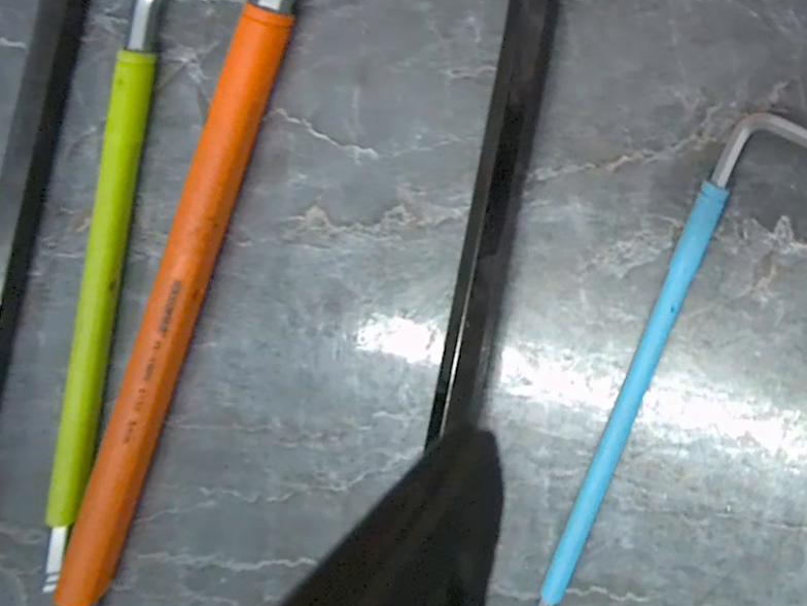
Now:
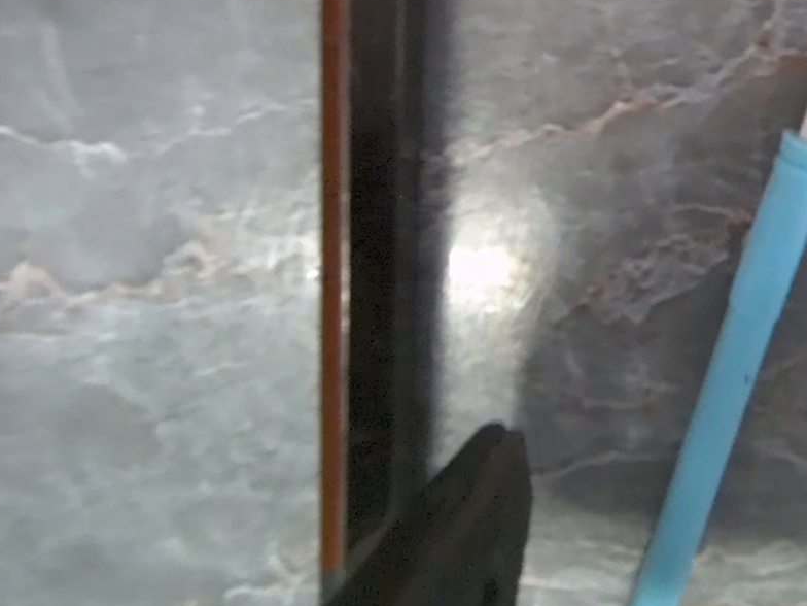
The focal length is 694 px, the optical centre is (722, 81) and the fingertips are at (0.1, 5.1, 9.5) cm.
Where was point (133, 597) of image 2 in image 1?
[322, 410]
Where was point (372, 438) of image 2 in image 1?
[473, 328]
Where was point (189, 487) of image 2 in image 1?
[368, 345]
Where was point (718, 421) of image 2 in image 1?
[655, 338]
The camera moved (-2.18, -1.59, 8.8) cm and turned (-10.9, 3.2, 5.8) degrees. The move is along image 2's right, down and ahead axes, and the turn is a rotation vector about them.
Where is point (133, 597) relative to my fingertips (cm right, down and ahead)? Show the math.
Same point in image 1: (322, 410)
Lens distortion: small
Without the rotation = (322, 410) rotated by (10.9, -3.2, -5.8) degrees = (328, 306)
Disparity in y = 306 - 597 = -291 px
Pixels from centre = 306 - 81 = 225 px
Depth = (focal length * move down - pixels from centre * move ahead) / disparity = (694 * (-1.59) - 225 * 8.8) / (-291) = (-1103.46 - 1980) / (-291) = -3083.46 / (-291) = 10.6 cm
Right of the camera ≈ -9.0 cm
Down from the camera ≈ 7.4 cm
Offset = (right, down, depth) - fingertips = (-9.0, 7.4, 10.6) - (0.1, 5.1, 9.5) = (-9.1, 2.3, 1.1) cm
Between the fingers? no
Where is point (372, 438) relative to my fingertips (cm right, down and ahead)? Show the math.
Same point in image 1: (473, 328)
Lens distortion: small
Without the rotation = (473, 328) rotated by (10.9, -3.2, -5.8) degrees = (461, 215)
Disparity in y = 215 - 438 = -223 px
Pixels from centre = 215 - 81 = 134 px
Depth = (focal length * move down - pixels from centre * move ahead) / disparity = (694 * (-1.59) - 134 * 8.8) / (-223) = (-1103.46 - 1179.2) / (-223) = -2282.66 / (-223) = 10.2 cm
Right of the camera ≈ -5.2 cm
Down from the camera ≈ 4.9 cm
Offset = (right, down, depth) - fingertips = (-5.2, 4.9, 10.2) - (0.1, 5.1, 9.5) = (-5.3, -0.2, 0.7) cm
Between the fingers? no
